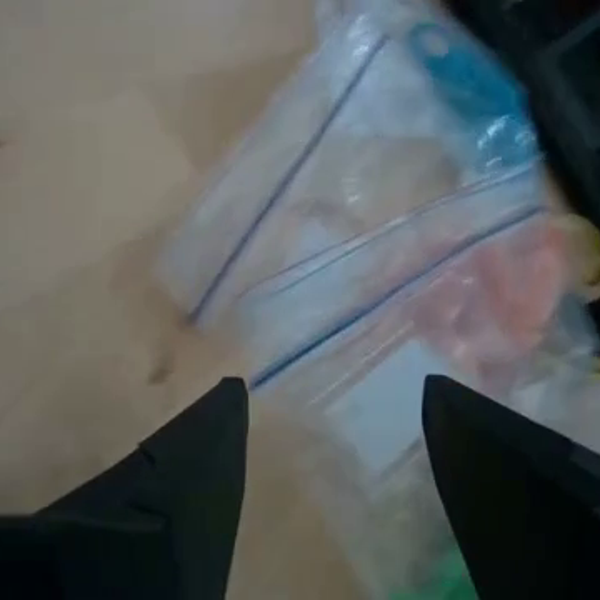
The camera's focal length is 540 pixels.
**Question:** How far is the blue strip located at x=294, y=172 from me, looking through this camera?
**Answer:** From the viewpoint of this photo, the blue strip located at x=294, y=172 is 204 mm away.

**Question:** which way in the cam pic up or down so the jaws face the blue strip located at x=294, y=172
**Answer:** In image space, the end effector points at the blue strip located at x=294, y=172 after moving up.

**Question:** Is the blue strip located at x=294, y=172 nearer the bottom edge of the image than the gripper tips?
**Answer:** No.

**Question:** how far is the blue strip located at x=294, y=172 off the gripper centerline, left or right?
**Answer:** Taken left-right from the claw, the blue strip located at x=294, y=172 is located 10 mm to the left.

